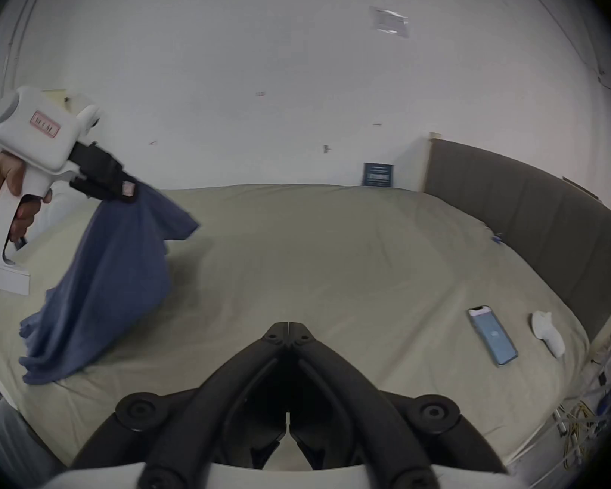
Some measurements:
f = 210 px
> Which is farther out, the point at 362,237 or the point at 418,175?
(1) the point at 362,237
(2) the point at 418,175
(2)
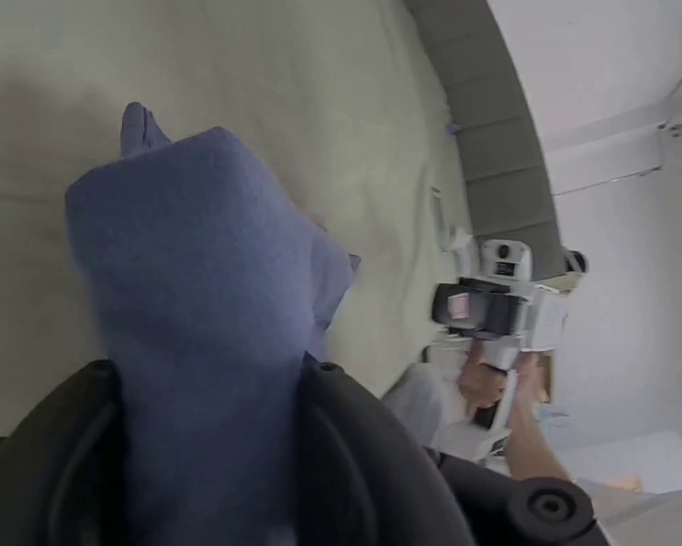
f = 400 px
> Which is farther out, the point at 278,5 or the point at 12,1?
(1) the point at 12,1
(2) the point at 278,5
(2)
